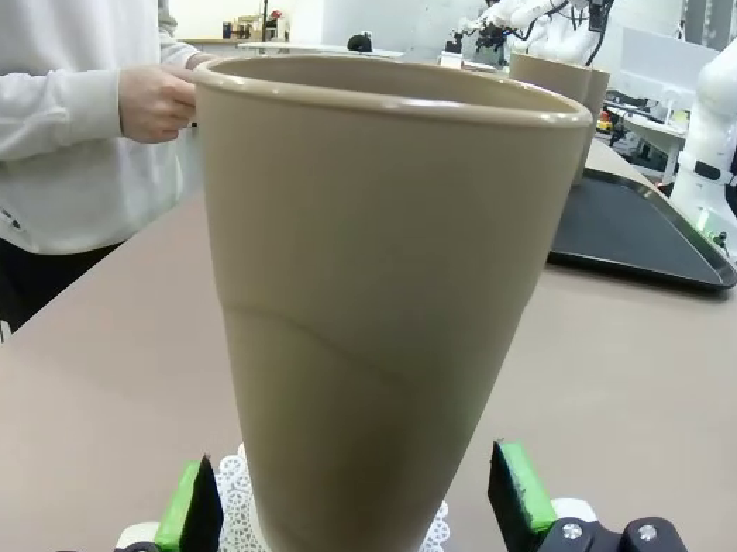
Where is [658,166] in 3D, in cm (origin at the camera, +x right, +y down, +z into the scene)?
(162.6, -61.8, 250.8)

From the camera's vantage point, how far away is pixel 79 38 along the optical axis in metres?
0.457

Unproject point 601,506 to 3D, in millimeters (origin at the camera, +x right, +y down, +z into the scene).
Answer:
(104, 101, 195)

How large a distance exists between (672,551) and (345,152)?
98 mm

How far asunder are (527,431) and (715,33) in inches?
222.15

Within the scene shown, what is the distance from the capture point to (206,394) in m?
0.236

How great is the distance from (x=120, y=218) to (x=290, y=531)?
20.62 inches

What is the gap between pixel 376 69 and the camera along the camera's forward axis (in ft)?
0.478

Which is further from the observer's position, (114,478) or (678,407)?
(678,407)

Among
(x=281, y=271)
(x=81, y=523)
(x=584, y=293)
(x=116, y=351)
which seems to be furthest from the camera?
(x=584, y=293)

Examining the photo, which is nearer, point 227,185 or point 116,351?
point 227,185

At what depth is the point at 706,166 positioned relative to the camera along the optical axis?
0.827m

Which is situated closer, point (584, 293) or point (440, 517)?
point (440, 517)

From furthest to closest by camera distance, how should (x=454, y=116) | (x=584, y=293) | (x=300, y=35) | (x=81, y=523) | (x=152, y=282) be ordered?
(x=300, y=35)
(x=584, y=293)
(x=152, y=282)
(x=81, y=523)
(x=454, y=116)

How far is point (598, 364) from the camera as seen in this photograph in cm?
29.0

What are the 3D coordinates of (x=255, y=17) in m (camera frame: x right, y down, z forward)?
(-0.988, -2.309, 4.088)

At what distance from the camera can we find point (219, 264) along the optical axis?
0.108m

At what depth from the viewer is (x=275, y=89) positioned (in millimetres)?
76

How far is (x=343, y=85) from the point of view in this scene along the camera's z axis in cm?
14.6

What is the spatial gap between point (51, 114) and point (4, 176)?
0.322 feet

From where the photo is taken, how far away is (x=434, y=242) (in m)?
0.085

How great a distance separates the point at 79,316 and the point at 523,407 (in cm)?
26.2

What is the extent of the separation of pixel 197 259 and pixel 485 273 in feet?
0.986
